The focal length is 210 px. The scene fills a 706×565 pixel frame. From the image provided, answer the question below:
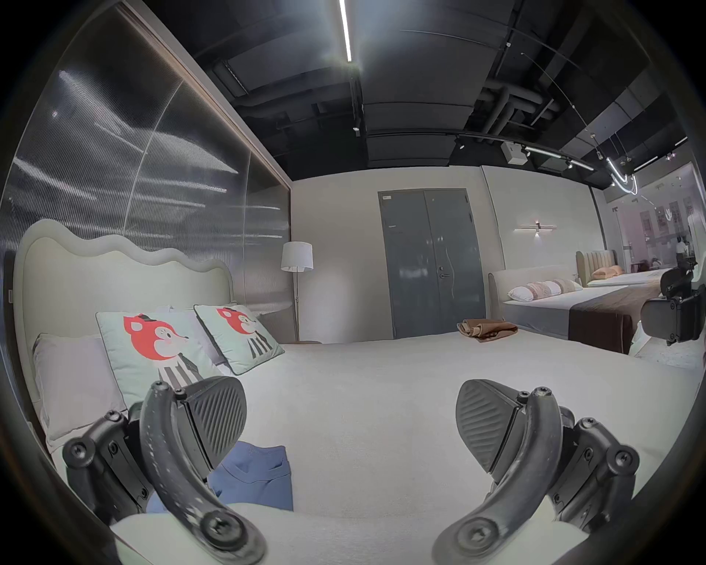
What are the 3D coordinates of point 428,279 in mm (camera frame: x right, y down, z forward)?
(1077, -38, 2872)

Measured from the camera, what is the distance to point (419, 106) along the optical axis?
5.644ft

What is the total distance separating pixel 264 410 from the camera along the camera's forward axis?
0.486 m

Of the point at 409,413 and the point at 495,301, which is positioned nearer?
the point at 409,413

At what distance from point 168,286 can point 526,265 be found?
4293 millimetres

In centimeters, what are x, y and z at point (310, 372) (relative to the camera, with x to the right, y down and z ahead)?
(-18.0, 38.0, 82.0)

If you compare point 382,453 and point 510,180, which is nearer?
point 382,453

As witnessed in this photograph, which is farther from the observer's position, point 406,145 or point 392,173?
point 392,173

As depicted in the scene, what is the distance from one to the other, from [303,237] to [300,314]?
1156mm

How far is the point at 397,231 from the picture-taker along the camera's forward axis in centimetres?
294.9

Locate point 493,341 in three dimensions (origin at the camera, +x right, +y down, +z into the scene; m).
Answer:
(0.703, 0.300, 0.877)

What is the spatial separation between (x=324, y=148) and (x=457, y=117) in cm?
223.3

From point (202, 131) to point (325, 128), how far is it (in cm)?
244.5

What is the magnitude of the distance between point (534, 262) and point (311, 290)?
12.099 ft

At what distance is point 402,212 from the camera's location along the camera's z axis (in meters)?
2.954

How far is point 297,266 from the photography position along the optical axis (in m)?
2.253

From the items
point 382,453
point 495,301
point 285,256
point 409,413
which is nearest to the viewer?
point 382,453

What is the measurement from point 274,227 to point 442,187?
2.576 meters

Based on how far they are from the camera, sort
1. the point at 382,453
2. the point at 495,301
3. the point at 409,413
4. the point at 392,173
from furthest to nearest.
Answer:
the point at 392,173 > the point at 495,301 > the point at 409,413 > the point at 382,453

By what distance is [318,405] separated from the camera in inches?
20.72

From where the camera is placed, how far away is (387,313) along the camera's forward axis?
288.4 centimetres

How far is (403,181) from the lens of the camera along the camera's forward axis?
297.3 centimetres

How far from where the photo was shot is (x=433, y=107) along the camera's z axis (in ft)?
5.589
